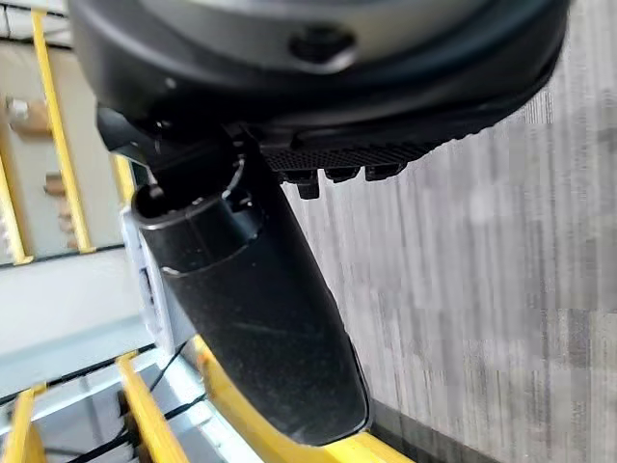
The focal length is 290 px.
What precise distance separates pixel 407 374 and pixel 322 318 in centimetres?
86.4

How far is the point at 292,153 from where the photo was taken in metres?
0.081

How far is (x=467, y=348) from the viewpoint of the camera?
68.2cm

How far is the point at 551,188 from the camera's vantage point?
519 millimetres

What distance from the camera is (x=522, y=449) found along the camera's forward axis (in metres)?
0.626

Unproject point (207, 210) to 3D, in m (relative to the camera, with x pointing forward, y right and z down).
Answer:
(0.063, -0.021, -0.007)

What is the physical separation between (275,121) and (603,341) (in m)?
0.711

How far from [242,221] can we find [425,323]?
78.6 centimetres

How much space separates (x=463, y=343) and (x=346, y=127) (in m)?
0.767

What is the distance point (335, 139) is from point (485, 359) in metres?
0.761

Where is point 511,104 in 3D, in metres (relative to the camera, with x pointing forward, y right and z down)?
(0.064, 0.045, -0.030)

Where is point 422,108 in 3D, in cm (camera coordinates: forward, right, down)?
(6.0, 2.4, -2.8)

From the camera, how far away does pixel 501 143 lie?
56.1 centimetres

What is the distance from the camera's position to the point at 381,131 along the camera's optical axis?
0.226ft

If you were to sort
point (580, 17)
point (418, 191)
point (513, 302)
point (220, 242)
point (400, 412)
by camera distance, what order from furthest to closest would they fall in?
point (400, 412)
point (418, 191)
point (513, 302)
point (580, 17)
point (220, 242)

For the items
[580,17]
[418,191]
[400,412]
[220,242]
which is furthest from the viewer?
[400,412]

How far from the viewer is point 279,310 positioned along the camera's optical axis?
75 millimetres

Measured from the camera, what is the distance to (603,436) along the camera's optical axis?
20.30 inches

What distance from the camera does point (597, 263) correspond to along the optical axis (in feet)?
1.610

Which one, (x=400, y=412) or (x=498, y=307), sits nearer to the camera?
(x=498, y=307)

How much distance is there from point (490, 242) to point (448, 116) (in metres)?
0.647

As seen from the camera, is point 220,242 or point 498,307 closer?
point 220,242

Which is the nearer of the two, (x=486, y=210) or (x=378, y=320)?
(x=486, y=210)
